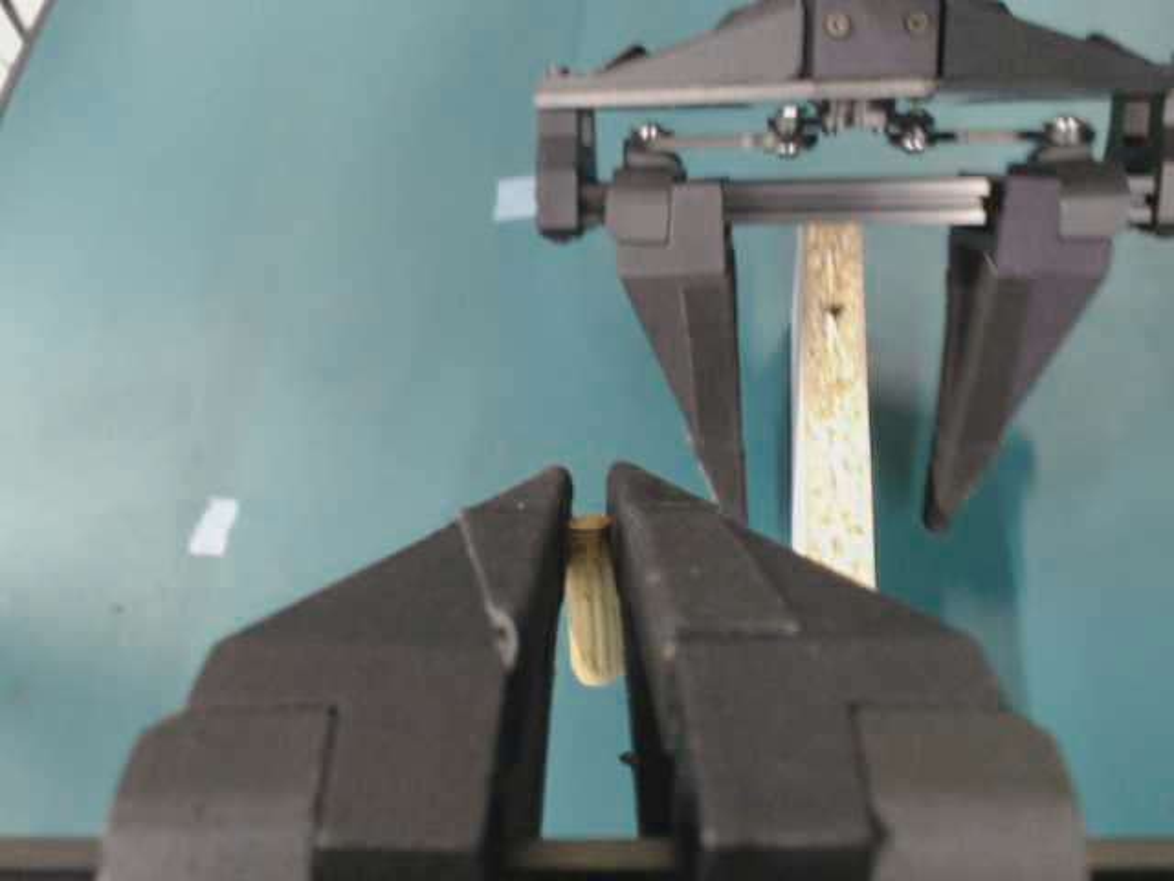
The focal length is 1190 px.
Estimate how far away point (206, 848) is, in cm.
7.8
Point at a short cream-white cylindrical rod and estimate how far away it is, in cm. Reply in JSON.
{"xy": [591, 626], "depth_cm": 15.2}
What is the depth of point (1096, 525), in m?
0.314
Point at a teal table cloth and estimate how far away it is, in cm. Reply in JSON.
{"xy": [277, 276], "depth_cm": 39.7}
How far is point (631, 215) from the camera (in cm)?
28.0
